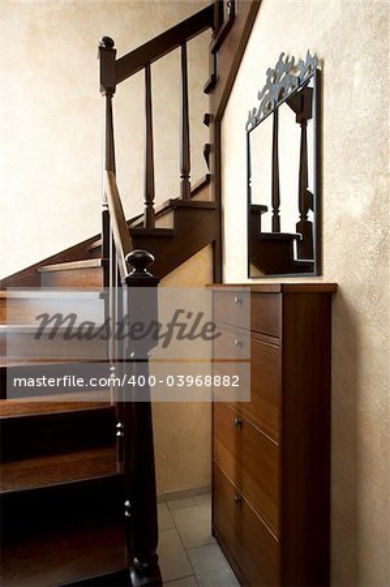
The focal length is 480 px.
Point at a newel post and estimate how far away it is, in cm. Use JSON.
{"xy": [107, 144], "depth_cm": 214.7}
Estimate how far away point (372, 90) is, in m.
1.387
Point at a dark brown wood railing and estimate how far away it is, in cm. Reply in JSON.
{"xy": [133, 67], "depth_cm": 214.7}
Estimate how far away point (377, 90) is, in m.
1.370
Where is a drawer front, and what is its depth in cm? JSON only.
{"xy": [248, 461], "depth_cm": 174.7}
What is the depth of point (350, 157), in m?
1.474
